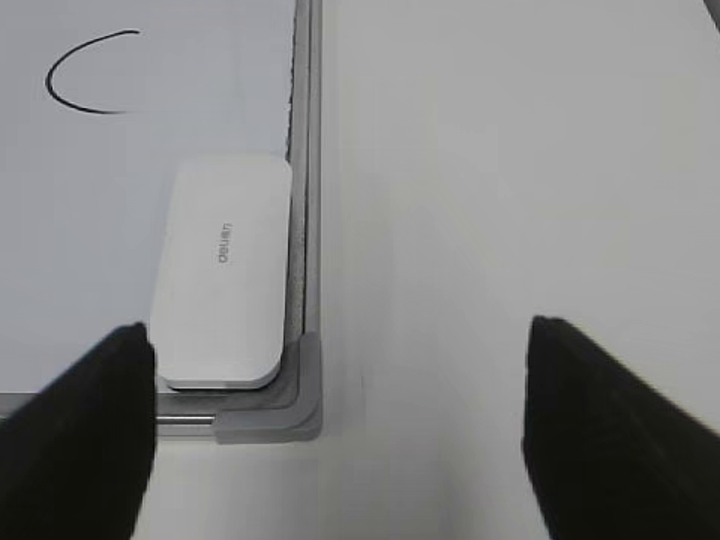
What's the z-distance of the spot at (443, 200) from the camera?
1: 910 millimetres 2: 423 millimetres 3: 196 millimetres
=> 2: 423 millimetres
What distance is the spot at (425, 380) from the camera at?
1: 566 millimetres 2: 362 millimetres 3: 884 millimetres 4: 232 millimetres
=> 2: 362 millimetres
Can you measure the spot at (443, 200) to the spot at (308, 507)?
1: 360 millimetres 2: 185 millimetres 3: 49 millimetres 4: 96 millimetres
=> 2: 185 millimetres
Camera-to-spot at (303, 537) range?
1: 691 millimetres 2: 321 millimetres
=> 2: 321 millimetres
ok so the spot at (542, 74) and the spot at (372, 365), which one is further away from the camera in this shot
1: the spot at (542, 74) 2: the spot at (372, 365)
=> 1: the spot at (542, 74)
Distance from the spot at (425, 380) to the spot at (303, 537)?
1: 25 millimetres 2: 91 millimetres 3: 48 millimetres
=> 2: 91 millimetres
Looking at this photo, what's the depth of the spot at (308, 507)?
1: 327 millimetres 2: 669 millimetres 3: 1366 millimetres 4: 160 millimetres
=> 1: 327 millimetres
